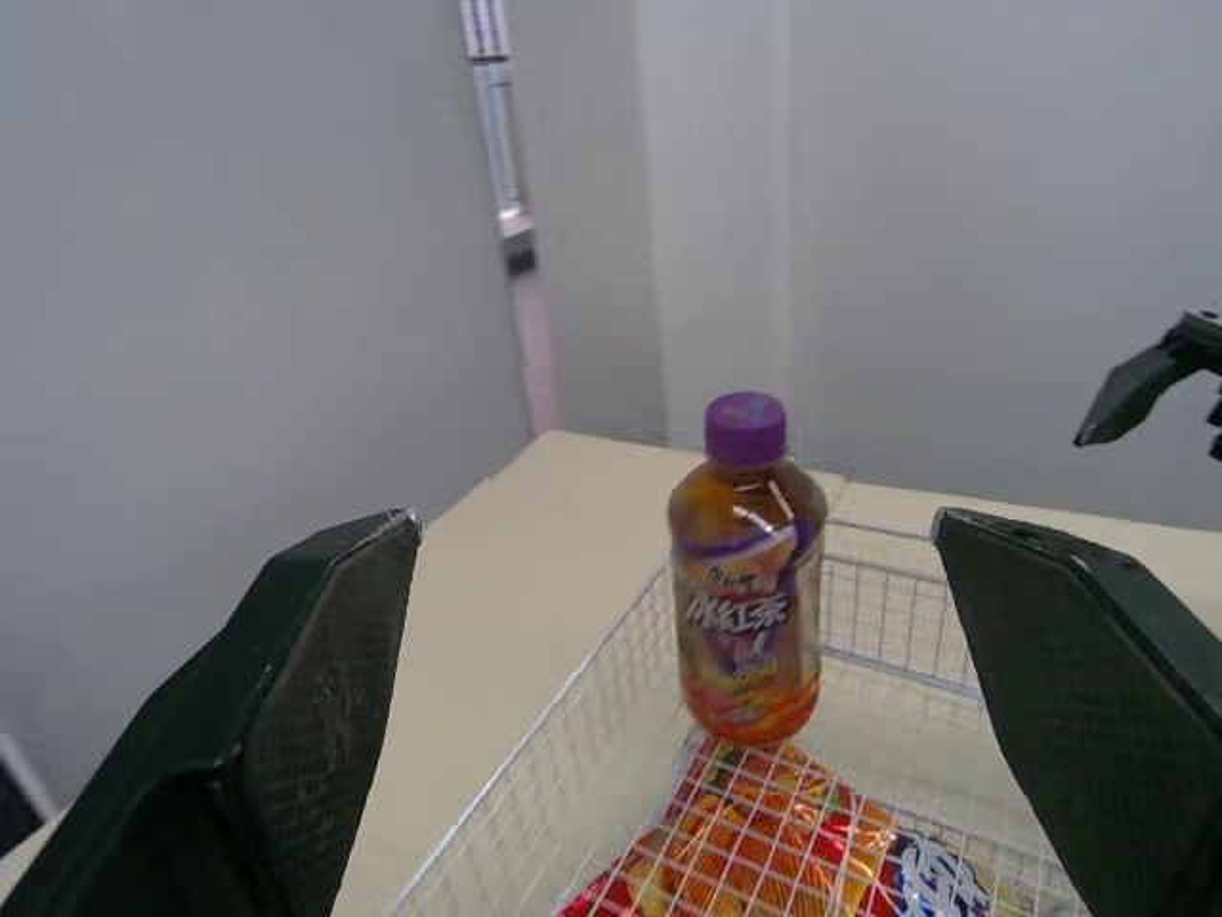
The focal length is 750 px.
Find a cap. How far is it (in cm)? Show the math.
Location: (745, 421)
Edge pixels: (705, 429), (785, 429)
Size in pixels = 785 - 705 = 80 px
Actual size: about 2.7 cm
Distance from the camera = focal length * actual size / size in pixels = 750 * 2.7 / 80 = 25.3 cm
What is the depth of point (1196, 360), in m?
0.285
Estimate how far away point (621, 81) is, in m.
0.797
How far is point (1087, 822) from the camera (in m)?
0.071
